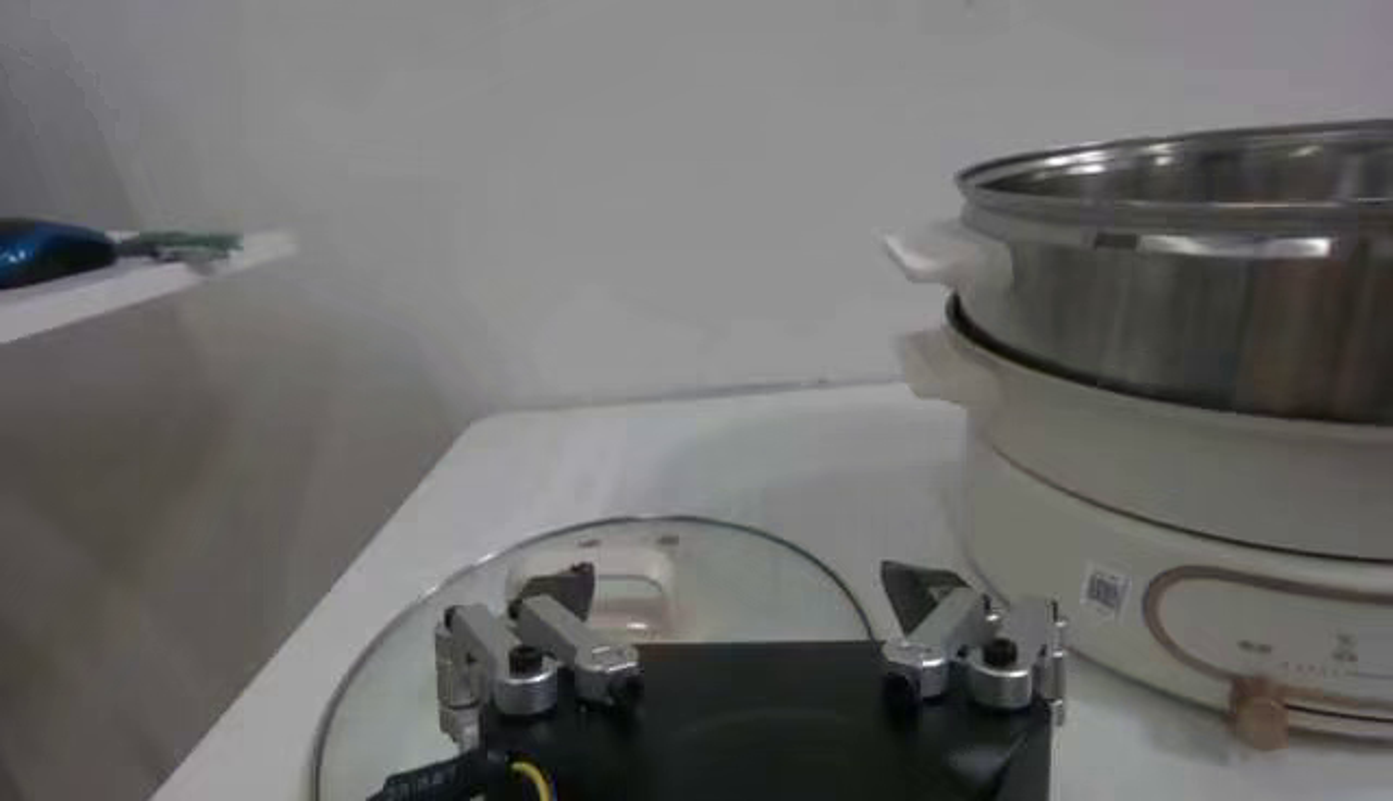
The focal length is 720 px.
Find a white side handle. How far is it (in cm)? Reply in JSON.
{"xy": [945, 253], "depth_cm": 32.4}
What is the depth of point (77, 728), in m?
0.976
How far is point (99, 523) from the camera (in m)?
0.837
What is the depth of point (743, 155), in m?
0.632
